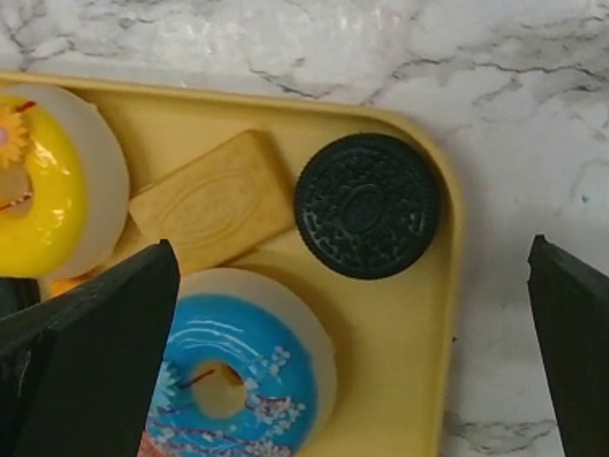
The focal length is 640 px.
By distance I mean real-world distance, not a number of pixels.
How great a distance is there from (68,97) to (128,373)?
125 millimetres

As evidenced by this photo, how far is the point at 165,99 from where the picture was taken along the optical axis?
22.3cm

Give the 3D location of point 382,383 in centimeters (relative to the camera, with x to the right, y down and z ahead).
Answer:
(2.7, 5.3, 21.9)

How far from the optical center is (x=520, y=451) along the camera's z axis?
21.1cm

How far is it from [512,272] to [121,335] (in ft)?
0.41

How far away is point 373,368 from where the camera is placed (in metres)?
0.22

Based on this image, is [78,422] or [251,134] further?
[251,134]

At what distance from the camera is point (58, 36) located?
23.8 centimetres

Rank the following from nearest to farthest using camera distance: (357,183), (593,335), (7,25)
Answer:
(593,335) < (357,183) < (7,25)

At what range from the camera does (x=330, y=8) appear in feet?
0.66

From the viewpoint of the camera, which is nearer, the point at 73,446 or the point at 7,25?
the point at 73,446

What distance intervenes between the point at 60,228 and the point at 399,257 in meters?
0.11

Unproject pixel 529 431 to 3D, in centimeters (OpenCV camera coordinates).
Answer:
(7.5, 6.8, 20.8)

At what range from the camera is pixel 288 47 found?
8.22 inches

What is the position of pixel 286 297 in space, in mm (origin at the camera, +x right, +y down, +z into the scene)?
(-5, 22, 208)

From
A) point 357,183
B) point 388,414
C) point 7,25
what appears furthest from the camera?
point 7,25

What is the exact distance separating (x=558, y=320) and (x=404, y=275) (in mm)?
85

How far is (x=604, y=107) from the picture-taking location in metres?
0.18

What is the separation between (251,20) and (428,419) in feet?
0.48

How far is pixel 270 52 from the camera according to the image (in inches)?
8.31

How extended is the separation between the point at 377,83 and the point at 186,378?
11.3 cm

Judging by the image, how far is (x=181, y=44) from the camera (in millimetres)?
222
